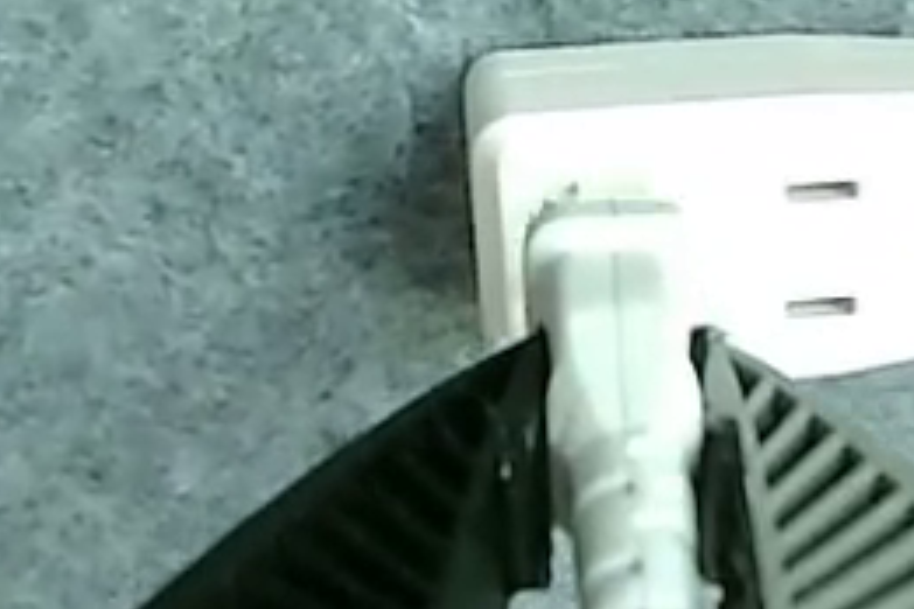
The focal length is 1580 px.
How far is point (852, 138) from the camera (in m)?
0.139
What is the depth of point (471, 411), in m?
0.124
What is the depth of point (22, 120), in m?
0.145
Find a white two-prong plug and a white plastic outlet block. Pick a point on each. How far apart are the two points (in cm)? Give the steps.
White two-prong plug: at (614, 463), depth ≈ 12.0 cm
White plastic outlet block: at (744, 166), depth ≈ 13.8 cm
Difference in the image plane ≈ 2.5 cm
Depth difference = 13.8 - 12.0 = 1.8 cm
Total distance = √(difference in the image plane² + depth difference²) = √(2.5² + 1.8²) = 3.1 cm
